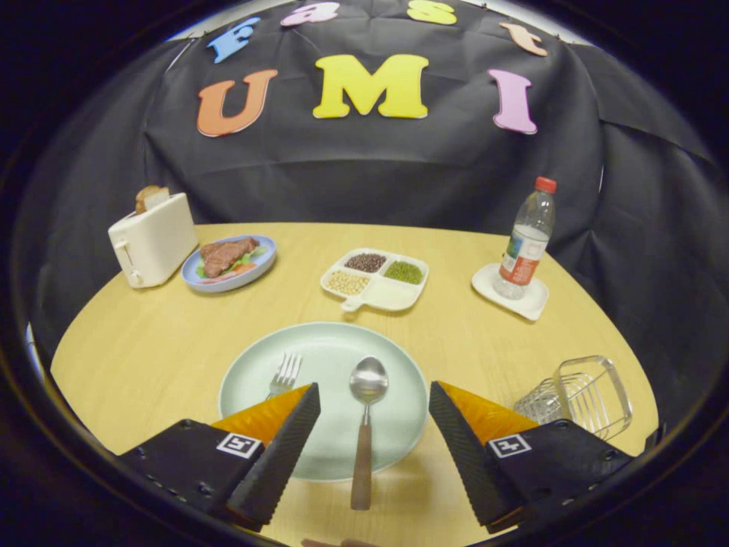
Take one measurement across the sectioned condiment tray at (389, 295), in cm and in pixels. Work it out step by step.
True span ≈ 18.2 cm
Edges: (320, 280), (427, 278)
Span in pixels = √((427 - 320)² + (280 - 278)²) = 107 px
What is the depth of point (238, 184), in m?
0.664
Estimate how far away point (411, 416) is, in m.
0.194
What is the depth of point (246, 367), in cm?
21.8
